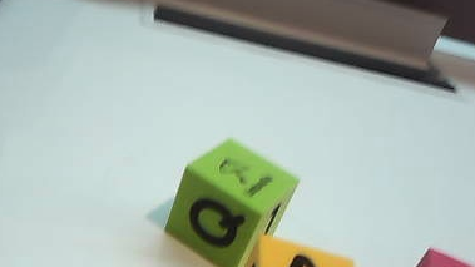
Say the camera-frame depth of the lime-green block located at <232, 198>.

Roughly 30.9 centimetres from the viewpoint.

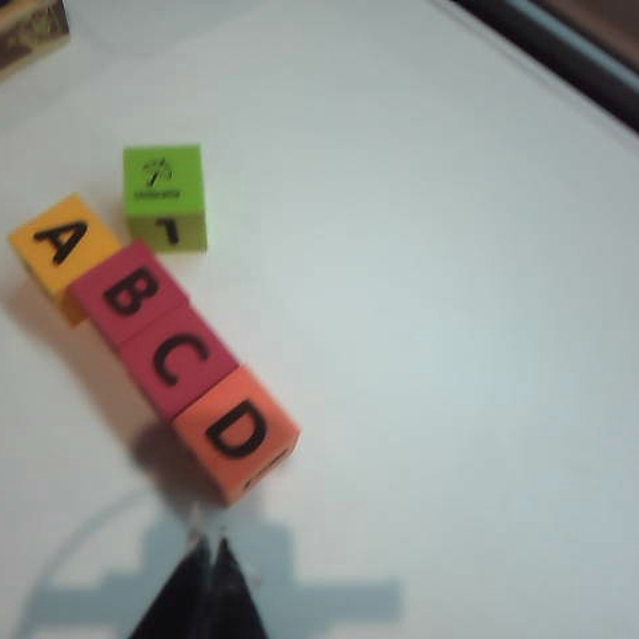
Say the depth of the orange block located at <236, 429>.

Roughly 32.7 centimetres from the viewpoint.

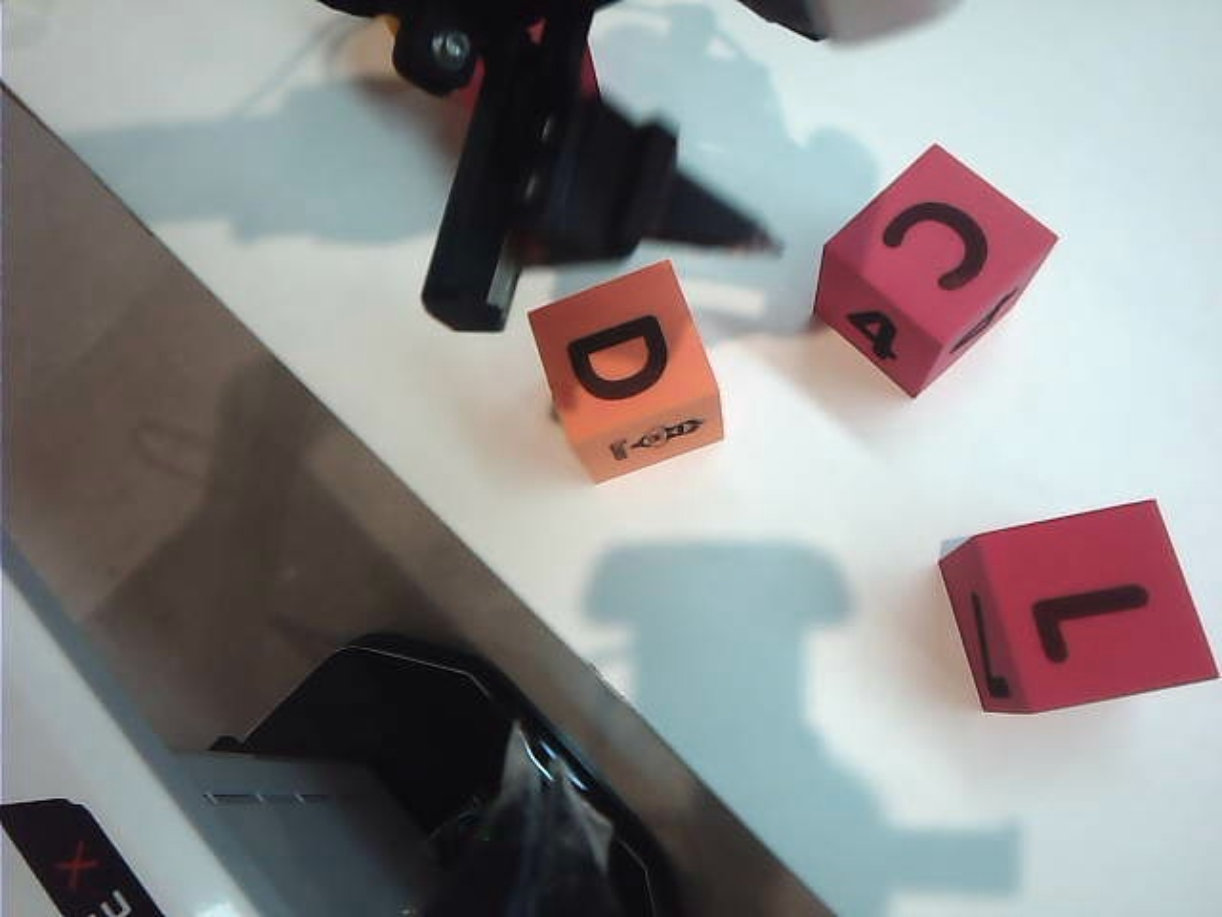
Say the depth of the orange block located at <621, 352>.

Roughly 28.0 centimetres from the viewpoint.

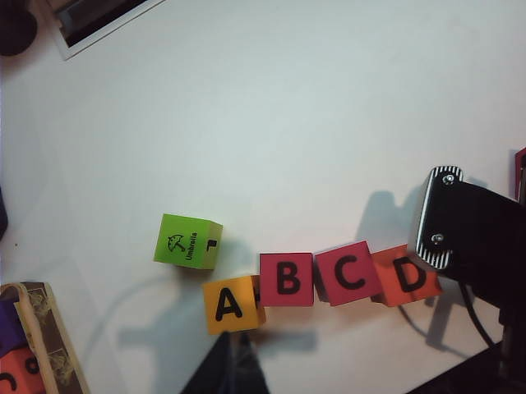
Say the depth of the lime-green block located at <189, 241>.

Roughly 38.2 centimetres from the viewpoint.

